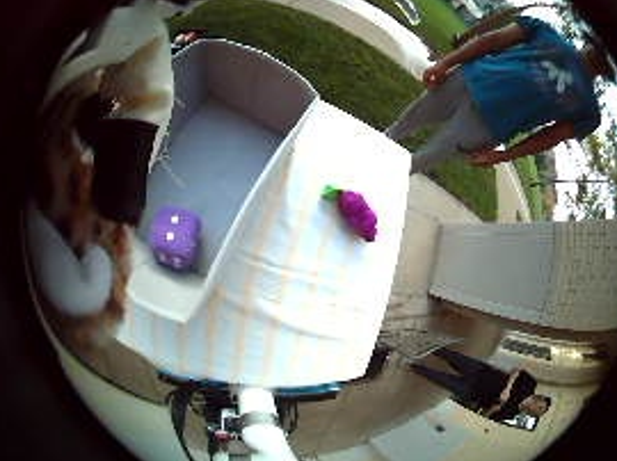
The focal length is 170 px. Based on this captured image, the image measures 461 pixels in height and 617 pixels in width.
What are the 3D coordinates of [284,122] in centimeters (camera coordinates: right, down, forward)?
(-4.8, -19.1, 27.2)

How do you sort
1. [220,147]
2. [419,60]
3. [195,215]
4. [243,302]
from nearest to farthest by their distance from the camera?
1. [195,215]
2. [220,147]
3. [243,302]
4. [419,60]

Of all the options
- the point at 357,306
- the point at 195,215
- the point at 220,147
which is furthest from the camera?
the point at 357,306

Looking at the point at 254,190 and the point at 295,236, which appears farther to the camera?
the point at 295,236

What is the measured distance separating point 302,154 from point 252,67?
19.8 cm

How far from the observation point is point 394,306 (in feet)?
4.47

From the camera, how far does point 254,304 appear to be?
1.093ft

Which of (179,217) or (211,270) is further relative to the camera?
(179,217)

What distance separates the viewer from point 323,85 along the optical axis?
3.600ft

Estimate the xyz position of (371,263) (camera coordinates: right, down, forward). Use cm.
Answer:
(15.2, 8.5, 40.8)

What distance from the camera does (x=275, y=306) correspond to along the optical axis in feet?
1.13

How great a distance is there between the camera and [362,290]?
0.40 meters

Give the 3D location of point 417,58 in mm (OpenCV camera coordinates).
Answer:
(1482, -2424, 1360)

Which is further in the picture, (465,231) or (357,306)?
(465,231)

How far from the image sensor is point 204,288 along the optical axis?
0.17 metres

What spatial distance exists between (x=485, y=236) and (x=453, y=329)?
1587mm

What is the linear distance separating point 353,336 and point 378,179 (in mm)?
411

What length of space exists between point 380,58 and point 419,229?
6.441 feet

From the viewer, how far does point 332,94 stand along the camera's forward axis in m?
1.12

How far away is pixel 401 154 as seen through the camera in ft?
1.41

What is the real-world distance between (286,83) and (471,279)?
1.84 metres

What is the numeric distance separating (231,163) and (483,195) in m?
3.32

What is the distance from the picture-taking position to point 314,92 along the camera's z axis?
18.9 cm
